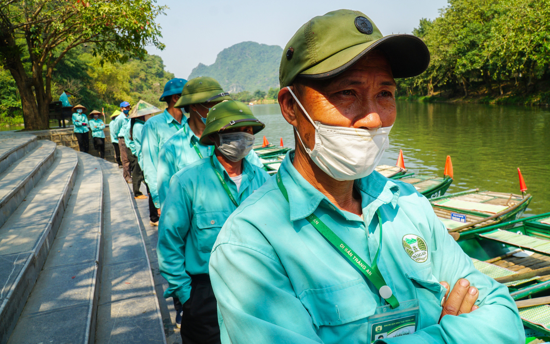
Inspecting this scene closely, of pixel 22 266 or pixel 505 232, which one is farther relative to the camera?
pixel 505 232

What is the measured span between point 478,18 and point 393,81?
4827cm

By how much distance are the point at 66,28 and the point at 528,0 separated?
29.7 metres

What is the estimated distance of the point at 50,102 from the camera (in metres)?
15.6

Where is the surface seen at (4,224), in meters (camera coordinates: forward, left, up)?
(4.19, 3.24, -0.63)

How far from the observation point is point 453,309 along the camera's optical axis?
1.24 metres

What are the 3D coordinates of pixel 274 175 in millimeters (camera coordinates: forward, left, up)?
(1416, 1, -15)

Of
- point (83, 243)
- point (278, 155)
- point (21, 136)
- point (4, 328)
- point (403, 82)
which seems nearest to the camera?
point (4, 328)

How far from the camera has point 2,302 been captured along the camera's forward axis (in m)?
2.55

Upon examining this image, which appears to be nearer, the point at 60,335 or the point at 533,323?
the point at 60,335

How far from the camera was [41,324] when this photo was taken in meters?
2.76

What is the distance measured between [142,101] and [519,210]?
8.14 metres

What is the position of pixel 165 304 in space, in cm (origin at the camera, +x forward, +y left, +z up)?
(402, 126, -153)

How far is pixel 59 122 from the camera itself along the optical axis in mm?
16469

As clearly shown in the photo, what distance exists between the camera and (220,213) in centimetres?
273

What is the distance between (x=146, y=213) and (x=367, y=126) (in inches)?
261

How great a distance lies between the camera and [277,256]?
112 cm

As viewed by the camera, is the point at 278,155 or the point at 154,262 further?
the point at 278,155

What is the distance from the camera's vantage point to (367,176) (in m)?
1.50

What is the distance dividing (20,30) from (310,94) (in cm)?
1744

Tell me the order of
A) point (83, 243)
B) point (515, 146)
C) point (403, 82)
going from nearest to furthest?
1. point (83, 243)
2. point (515, 146)
3. point (403, 82)

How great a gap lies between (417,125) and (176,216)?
29.9 m

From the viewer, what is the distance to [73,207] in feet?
19.1
